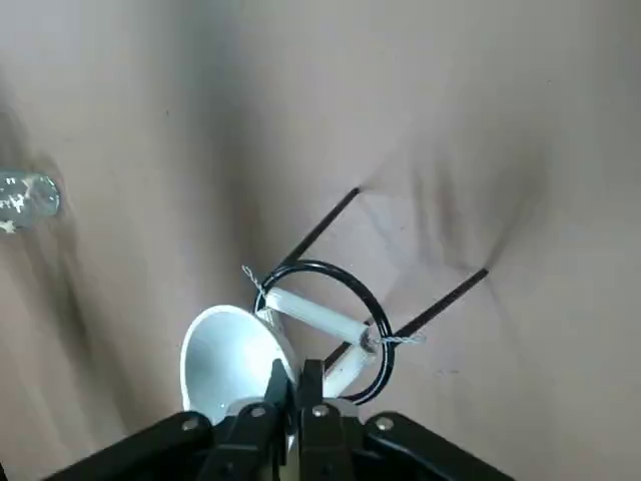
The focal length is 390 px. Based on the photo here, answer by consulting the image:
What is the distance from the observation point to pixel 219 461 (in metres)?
0.080

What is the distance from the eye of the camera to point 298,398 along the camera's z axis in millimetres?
120

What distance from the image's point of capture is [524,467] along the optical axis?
29.8cm

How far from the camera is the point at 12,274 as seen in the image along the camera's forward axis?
2.134 ft

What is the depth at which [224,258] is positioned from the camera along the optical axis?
0.394 meters

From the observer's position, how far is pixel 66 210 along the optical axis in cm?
51.6

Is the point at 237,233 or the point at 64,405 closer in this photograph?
the point at 237,233

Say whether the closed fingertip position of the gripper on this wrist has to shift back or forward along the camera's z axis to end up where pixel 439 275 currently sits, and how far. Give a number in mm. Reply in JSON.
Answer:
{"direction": "forward", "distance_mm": 134}

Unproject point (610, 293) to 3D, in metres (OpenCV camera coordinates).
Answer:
(0.180, 0.032, 0.239)

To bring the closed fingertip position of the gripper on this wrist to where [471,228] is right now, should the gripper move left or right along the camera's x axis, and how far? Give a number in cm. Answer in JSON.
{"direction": "right", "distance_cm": 11.2}

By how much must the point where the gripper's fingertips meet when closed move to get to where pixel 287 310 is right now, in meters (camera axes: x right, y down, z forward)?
(-0.009, -0.019, 0.050)

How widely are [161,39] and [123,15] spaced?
0.181 ft

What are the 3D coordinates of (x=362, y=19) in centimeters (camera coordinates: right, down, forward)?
(2.8, -15.4, 26.6)

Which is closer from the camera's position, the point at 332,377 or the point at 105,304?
the point at 332,377

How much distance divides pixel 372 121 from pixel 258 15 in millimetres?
127

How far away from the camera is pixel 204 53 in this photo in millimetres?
338

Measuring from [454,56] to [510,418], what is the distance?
0.864ft

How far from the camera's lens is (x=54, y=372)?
2.220 feet

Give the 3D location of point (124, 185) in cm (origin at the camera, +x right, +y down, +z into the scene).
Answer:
(-22.6, -6.5, 44.2)

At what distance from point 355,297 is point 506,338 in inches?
4.70

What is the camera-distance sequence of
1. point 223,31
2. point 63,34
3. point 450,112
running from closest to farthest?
point 450,112 < point 223,31 < point 63,34

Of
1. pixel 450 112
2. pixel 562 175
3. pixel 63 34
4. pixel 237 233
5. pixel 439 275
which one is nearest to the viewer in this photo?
pixel 562 175

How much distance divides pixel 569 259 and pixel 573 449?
0.470 feet

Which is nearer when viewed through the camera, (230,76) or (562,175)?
(562,175)

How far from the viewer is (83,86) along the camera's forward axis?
43.0cm

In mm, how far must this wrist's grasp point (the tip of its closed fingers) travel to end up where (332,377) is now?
42

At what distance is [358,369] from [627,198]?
18.4 centimetres
